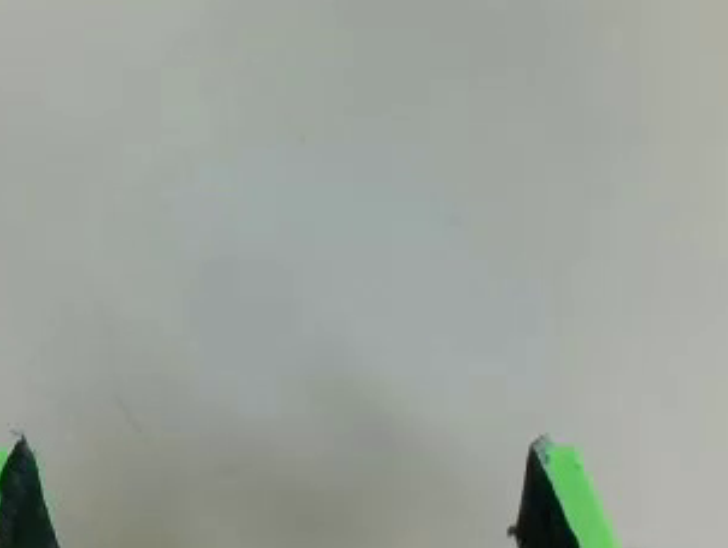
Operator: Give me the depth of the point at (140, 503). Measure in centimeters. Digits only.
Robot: 23.9
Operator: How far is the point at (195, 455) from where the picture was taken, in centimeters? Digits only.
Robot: 24.4
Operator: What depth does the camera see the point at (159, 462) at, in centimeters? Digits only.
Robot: 24.1
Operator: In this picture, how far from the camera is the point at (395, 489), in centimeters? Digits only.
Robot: 25.7
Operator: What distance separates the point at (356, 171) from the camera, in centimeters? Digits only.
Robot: 26.4
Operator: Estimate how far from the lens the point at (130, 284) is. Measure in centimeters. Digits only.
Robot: 24.4
